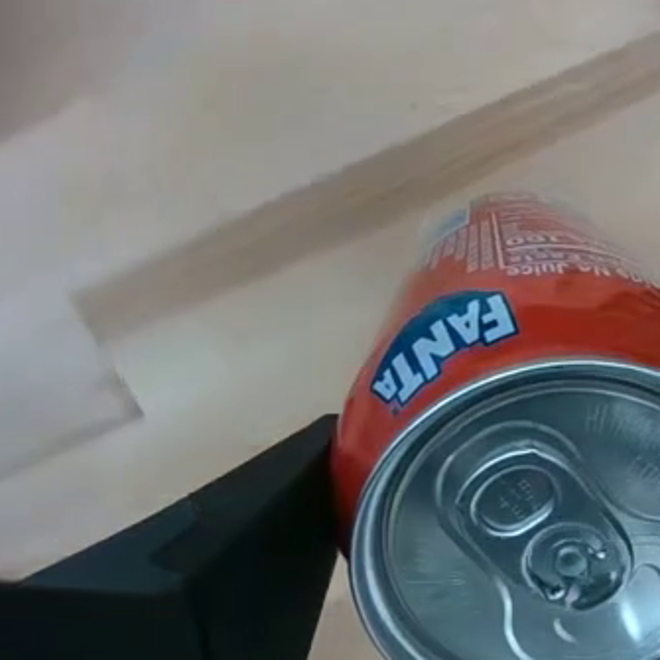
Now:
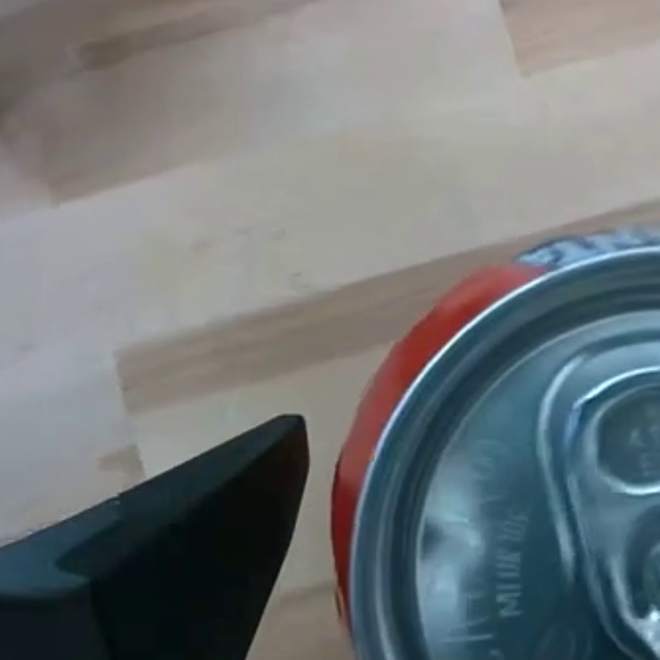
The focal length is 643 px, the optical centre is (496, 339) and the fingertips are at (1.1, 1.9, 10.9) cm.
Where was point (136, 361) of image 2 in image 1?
[93, 299]
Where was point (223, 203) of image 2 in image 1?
[123, 140]
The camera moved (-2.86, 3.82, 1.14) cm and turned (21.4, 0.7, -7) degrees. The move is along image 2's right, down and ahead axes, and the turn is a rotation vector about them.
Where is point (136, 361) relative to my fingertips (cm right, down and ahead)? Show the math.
Match in image 1: (93, 299)
Lens distortion: small
Without the rotation = (93, 299) rotated by (-21.4, -0.7, 7) degrees = (61, 493)
Parallax in y = 493 − 361 = 132 px
Pixels from centre = 493 − 339 = 154 px
Depth = (focal length × move down − pixels from centre × move ahead) ÷ parallax = (643 × 3.82 − 154 × 1.14) ÷ 132 = (2456.26 − 175.56) ÷ 132 = 2280.7 ÷ 132 = 17.3 cm
Right of the camera = (x − centre x) × depth ÷ focal length = (136 − 496) × 17.3 ÷ 643 = -9.7 cm
Down from the camera = (y − centre y) × depth ÷ focal length = (361 − 339) × 17.3 ÷ 643 = 0.6 cm
Offset = (right, down, depth) − fingertips = (-9.7, 0.6, 17.3) − (1.1, 1.9, 10.9) = (-10.8, -1.3, 6.4) cm
Between the fingers? no
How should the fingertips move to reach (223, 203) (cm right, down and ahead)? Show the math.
Match in image 1: (123, 140)
Lens distortion: small
Without the rotation = (123, 140) rotated by (-21.4, -0.7, 7) degrees = (144, 343)
Parallax in y = 343 − 203 = 140 px
Pixels from centre = 343 − 339 = 4 px
Depth = (focal length × move down − pixels from centre × move ahead) ÷ parallax = (643 × 3.82 − 4 × 1.14) ÷ 140 = (2456.26 − 4.56) ÷ 140 = 2451.7 ÷ 140 = 17.5 cm
Right of the camera = (x − centre x) × depth ÷ focal length = (223 − 496) × 17.5 ÷ 643 = -7.4 cm
Down from the camera = (y − centre y) × depth ÷ focal length = (203 − 339) × 17.5 ÷ 643 = -3.7 cm
Offset = (right, down, depth) − fingertips = (-7.4, -3.7, 17.5) − (1.1, 1.9, 10.9) = (-8.5, -5.6, 6.6) cm
Between the fingers? no
